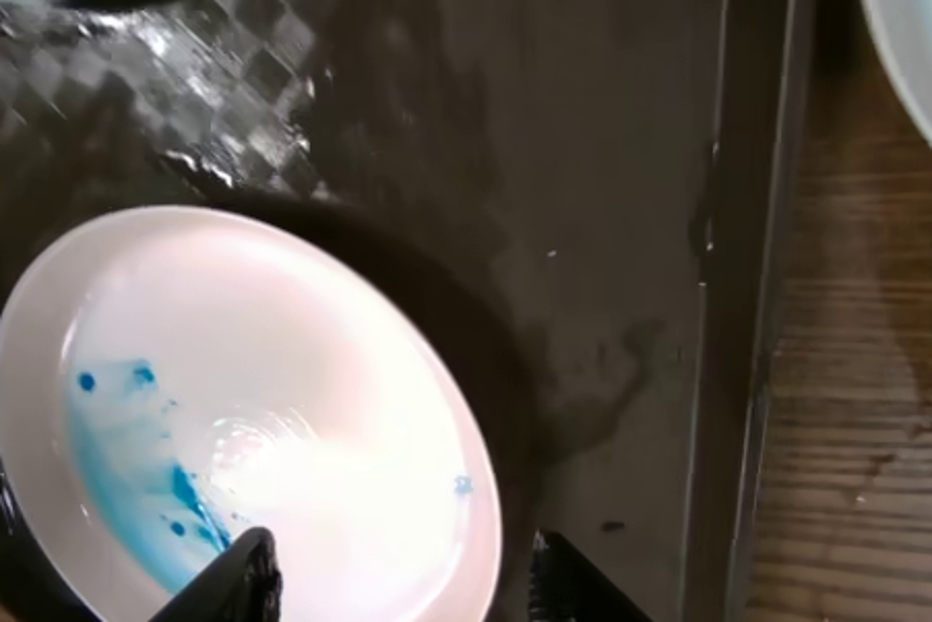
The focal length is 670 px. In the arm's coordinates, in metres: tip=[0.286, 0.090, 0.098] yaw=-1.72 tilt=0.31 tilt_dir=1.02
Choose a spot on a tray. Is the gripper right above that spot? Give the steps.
Tray: pixel (614, 255)
Spot straight below the gripper: (510, 329)
Error right in the image ≈ 0.026 m
Error up in the image ≈ 0.023 m
Image right, in the arm's axes = (cos(yaw), sin(yaw)) = (cos(-1.72), sin(-1.72)) = (-0.149, -0.989)
Image up, in the arm's axes = (-sin(yaw), cos(yaw)) = (0.989, -0.149)
Move = error right × image right + error up × image up = 0.026 × (-0.149, -0.989) + 0.023 × (0.989, -0.149) = (0.019, -0.029) m
New position = tip + move = (0.286, 0.090) + (0.019, -0.029) = (0.305, 0.061) m
Length of the move = √(0.019² + (-0.029)²) = 0.035 m
Lined up (within 0.02 m)? 0.035 ≥ 0.02, so no
